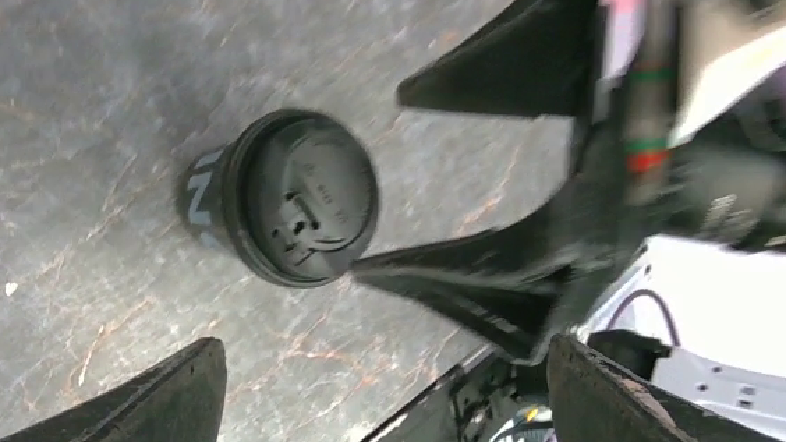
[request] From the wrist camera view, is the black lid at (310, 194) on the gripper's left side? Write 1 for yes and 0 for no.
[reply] 1
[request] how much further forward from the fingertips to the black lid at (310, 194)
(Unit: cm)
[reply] Approx. 13.6 cm.
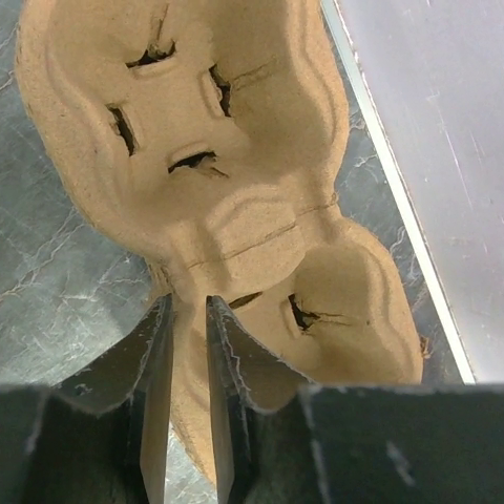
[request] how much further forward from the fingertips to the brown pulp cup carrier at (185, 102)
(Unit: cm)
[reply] Approx. 8.6 cm.
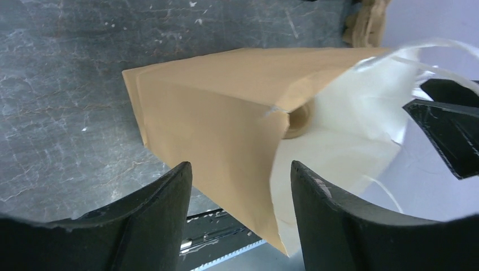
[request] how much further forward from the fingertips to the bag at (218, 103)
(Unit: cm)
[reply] Approx. 4.4 cm.
